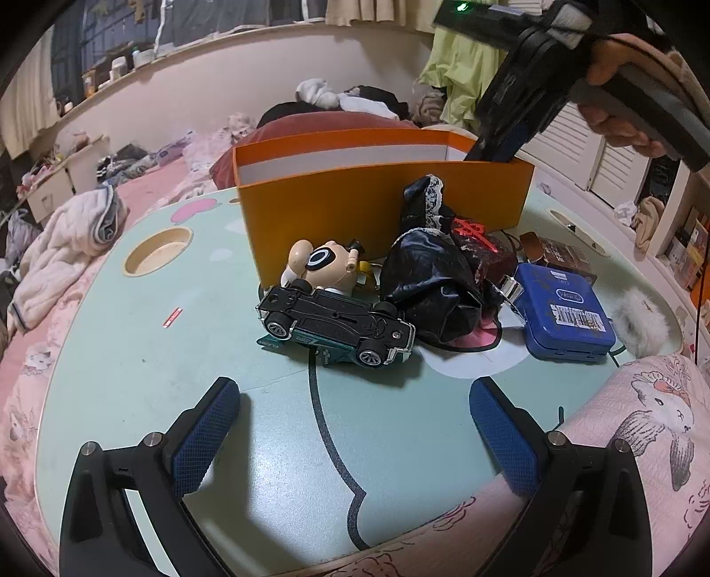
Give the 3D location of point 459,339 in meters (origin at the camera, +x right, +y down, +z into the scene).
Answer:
(0.054, 0.020, 0.133)

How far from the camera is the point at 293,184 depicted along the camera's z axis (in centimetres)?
12.1

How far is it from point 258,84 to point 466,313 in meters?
1.439

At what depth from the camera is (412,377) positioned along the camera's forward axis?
0.119 meters

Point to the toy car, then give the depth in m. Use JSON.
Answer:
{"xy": [333, 323], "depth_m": 0.113}

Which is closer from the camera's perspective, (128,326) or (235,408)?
(235,408)

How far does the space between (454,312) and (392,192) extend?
79 millimetres

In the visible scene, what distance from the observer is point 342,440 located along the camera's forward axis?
9.9 centimetres

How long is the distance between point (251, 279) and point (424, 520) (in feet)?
0.534

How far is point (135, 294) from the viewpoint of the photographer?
162 mm

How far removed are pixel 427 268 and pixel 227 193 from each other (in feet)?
0.910

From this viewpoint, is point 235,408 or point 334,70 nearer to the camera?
point 235,408

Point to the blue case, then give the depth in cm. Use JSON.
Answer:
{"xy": [564, 310], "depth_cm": 11.9}

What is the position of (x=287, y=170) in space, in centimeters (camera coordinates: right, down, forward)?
(-6.1, -12.2, 22.7)

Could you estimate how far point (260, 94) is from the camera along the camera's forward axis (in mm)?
987

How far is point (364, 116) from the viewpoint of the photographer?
12.36 inches

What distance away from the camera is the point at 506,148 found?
6.38 inches

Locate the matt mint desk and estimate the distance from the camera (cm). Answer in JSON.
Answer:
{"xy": [132, 346], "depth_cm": 12.8}

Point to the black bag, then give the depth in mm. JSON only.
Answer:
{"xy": [425, 279], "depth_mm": 111}

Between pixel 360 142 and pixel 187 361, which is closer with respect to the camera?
pixel 187 361

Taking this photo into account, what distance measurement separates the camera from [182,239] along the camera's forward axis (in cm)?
22.5
